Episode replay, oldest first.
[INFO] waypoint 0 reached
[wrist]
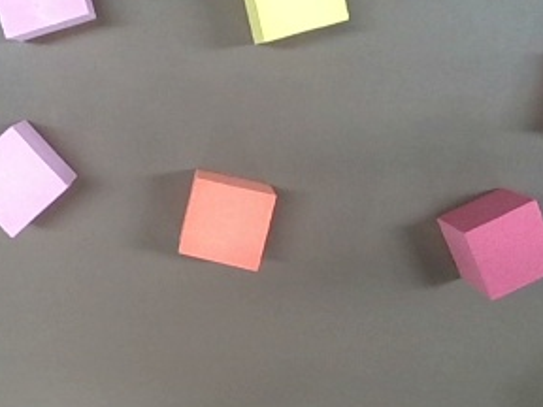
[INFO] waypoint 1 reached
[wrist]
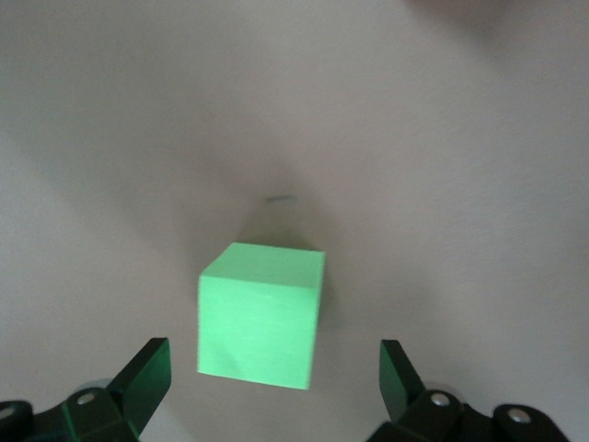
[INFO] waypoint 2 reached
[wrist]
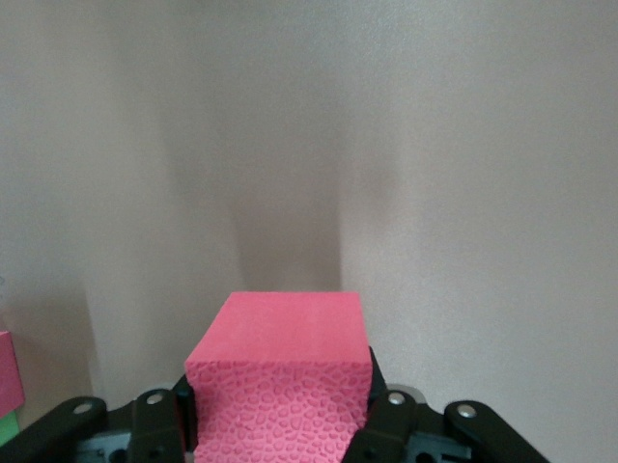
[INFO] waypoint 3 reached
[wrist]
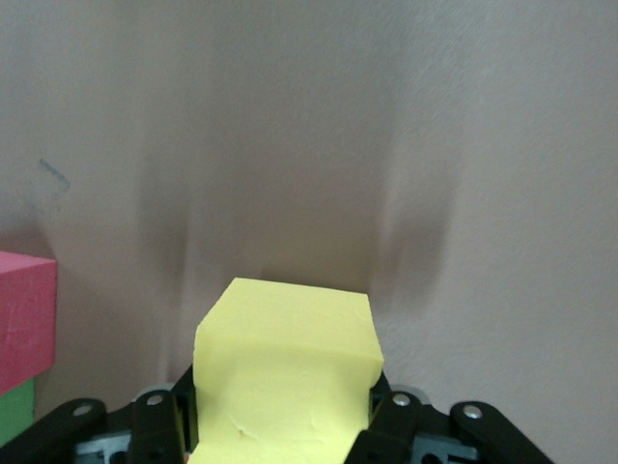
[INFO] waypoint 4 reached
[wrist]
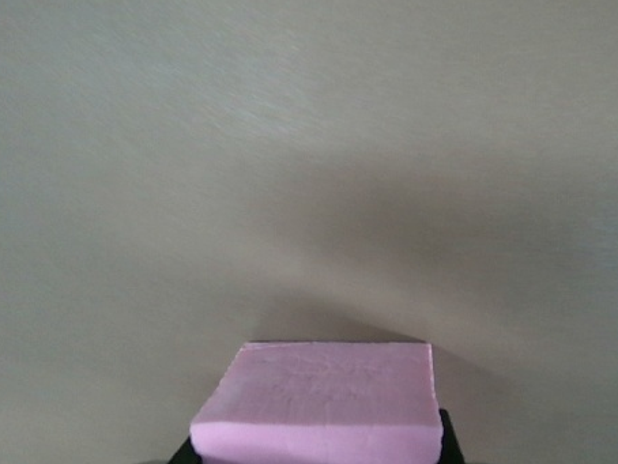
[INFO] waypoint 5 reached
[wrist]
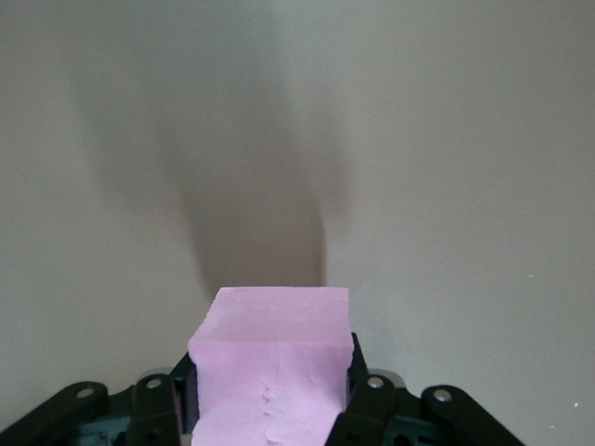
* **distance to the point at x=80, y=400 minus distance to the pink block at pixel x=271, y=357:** -2.4 centimeters.
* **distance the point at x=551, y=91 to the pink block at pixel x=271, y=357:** 20.5 centimeters.
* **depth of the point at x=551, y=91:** 19.7 centimeters.
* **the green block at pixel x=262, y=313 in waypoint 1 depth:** 17.8 centimeters.
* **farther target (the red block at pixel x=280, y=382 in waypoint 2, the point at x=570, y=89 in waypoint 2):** The point at x=570, y=89 in waypoint 2.
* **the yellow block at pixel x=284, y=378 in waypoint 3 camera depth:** 11.8 centimeters.
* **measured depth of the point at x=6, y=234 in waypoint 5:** 21.2 centimeters.
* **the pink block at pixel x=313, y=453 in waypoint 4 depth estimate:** 12.5 centimeters.
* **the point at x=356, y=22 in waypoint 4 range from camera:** 16.6 centimeters.
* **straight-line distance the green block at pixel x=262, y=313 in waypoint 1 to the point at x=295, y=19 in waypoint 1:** 16.3 centimeters.
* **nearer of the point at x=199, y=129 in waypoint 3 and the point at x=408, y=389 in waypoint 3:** The point at x=408, y=389 in waypoint 3.
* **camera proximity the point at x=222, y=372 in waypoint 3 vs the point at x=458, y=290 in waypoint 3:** The point at x=222, y=372 in waypoint 3.
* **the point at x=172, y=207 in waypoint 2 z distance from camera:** 25.2 centimeters.
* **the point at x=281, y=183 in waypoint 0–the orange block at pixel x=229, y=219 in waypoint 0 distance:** 8.2 centimeters.
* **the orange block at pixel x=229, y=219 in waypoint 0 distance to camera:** 55.0 centimeters.
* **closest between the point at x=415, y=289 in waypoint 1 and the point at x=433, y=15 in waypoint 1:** The point at x=433, y=15 in waypoint 1.
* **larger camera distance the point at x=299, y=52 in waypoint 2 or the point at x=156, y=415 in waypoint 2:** The point at x=299, y=52 in waypoint 2.
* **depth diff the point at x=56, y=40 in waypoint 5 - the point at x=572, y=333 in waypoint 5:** -4.0 centimeters.
